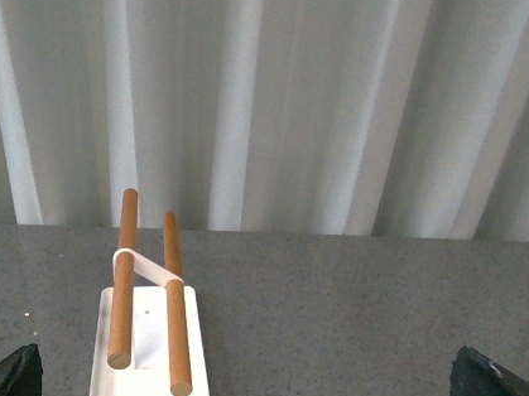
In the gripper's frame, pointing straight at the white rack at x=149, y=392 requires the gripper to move down.
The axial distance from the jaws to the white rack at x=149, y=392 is 25.9 centimetres.
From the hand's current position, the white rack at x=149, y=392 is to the left.
